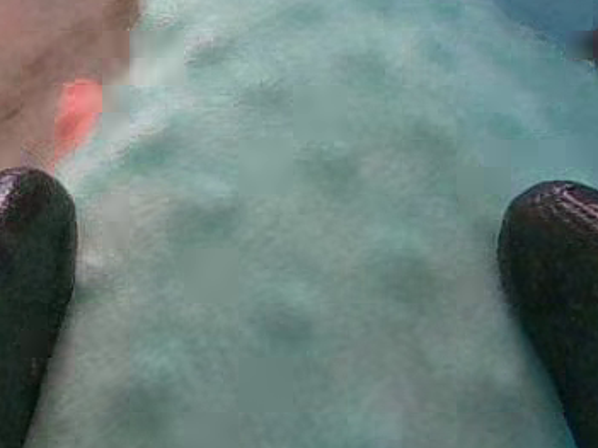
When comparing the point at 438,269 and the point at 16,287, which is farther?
the point at 438,269

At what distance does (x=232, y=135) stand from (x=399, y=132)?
29mm

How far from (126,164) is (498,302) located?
5.9 cm

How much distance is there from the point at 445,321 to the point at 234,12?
0.265ft

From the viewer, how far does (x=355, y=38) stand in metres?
0.137

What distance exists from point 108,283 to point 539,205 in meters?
0.059

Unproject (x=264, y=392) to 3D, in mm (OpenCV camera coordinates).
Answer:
(-4, 20, 82)

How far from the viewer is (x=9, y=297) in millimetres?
75

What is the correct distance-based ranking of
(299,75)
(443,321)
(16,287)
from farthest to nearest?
(299,75), (443,321), (16,287)

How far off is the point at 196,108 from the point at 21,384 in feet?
0.183

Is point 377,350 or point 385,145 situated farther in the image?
point 385,145

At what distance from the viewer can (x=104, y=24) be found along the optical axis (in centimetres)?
73.5

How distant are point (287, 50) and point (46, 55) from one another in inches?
24.49

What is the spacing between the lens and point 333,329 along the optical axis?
8.9 centimetres

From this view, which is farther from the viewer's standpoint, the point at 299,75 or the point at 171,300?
the point at 299,75

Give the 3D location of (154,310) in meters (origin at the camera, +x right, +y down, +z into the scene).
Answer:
(-0.019, 0.011, 0.090)

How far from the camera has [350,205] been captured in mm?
106

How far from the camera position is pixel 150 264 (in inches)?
3.73

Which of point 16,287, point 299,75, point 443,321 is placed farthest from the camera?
point 299,75

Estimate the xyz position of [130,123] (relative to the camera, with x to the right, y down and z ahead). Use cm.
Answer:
(-2.9, -1.7, 11.7)

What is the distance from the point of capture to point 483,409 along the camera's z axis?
0.294ft

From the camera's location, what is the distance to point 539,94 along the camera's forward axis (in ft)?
0.483

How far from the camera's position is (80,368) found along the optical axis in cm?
8.5
